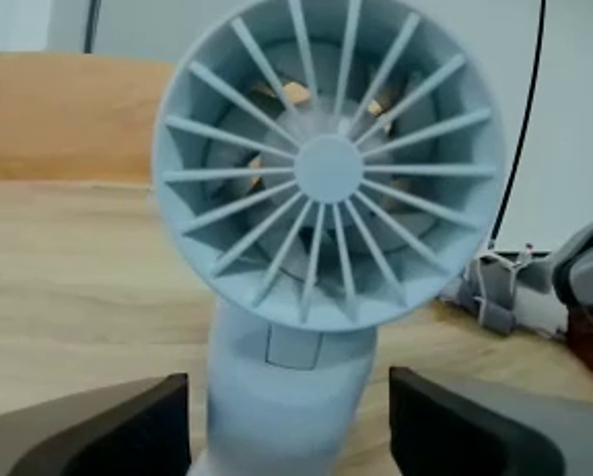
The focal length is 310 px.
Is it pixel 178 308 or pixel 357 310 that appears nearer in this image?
pixel 357 310

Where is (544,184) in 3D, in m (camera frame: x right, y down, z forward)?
(1.346, -0.279, 1.422)

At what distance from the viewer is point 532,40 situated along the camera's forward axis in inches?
43.11

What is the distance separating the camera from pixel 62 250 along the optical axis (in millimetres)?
294

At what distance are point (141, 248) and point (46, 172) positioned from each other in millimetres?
428

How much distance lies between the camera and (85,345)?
0.598ft

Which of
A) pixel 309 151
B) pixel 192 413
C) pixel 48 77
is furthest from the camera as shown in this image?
pixel 48 77

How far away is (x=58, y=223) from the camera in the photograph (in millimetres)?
358

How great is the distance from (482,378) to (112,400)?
0.820 ft

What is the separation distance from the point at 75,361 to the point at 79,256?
6.54 inches

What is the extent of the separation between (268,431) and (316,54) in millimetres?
90

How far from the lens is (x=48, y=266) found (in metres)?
0.257

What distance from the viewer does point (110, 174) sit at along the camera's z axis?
594mm

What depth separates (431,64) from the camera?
0.055 metres

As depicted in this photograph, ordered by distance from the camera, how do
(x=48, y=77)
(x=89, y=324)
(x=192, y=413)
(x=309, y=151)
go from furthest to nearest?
(x=48, y=77)
(x=89, y=324)
(x=192, y=413)
(x=309, y=151)

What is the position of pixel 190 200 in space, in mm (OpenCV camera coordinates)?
(-21, -7, 60)

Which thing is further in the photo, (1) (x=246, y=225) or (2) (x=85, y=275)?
(2) (x=85, y=275)

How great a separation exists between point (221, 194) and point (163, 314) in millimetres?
206

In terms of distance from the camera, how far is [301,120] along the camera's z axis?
0.197 ft

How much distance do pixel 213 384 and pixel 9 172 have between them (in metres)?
0.753

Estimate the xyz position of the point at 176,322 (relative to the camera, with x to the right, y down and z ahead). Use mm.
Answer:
(-94, 67, 230)

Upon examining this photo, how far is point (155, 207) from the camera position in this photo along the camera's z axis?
1.636 feet

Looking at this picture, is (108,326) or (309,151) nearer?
(309,151)
